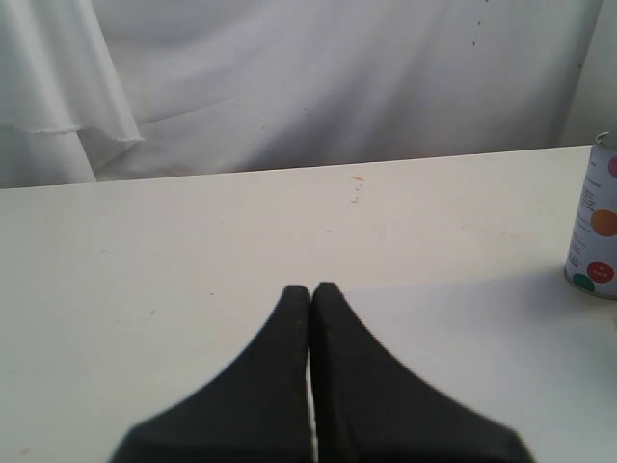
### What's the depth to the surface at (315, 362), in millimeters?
99 millimeters

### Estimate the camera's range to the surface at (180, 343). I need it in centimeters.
40.0 centimeters

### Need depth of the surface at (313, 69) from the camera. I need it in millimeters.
789 millimeters

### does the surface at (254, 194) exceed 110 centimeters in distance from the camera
no

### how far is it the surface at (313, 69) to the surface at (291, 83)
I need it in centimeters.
4.3 centimeters

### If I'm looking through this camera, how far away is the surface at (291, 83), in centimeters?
79.6 centimeters

